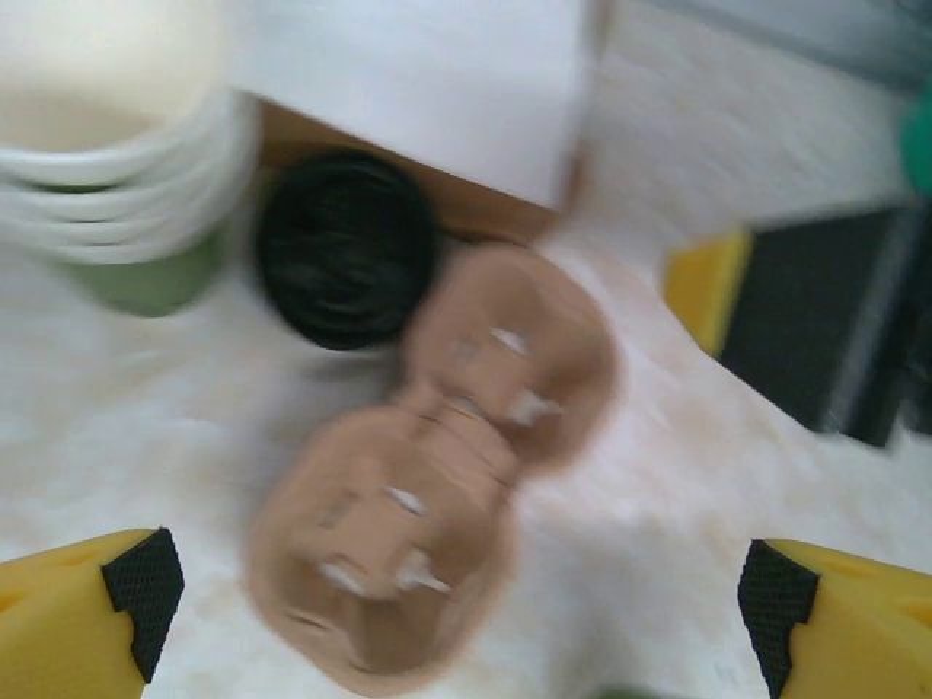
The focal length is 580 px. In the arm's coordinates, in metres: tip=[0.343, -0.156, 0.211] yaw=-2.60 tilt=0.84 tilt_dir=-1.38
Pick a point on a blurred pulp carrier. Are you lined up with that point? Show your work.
Blurred pulp carrier: pixel (424, 482)
Spot straight below the gripper: (310, 551)
Gap right in the picture ~ 0.048 m
Gap up in the picture ~ 0.032 m
Picture right, in the arm's axes = (cos(yaw), sin(yaw)) = (cos(-2.60), sin(-2.60)) = (-0.857, -0.516)
Picture up, in the arm's axes = (-sin(yaw), cos(yaw)) = (0.516, -0.857)
Move = gap right * picture right + gap up * picture up = 0.048 * (-0.857, -0.516) + 0.032 * (0.516, -0.857) = (-0.025, -0.052) m
Goal = tip + move = (0.343, -0.156) + (-0.025, -0.052) = (0.318, -0.208) m
Distance to move = sqrt((-0.025)**2 + (-0.052)**2) = 0.058 m
Lined up (within 0.02 m)? 0.058 >= 0.02, so no
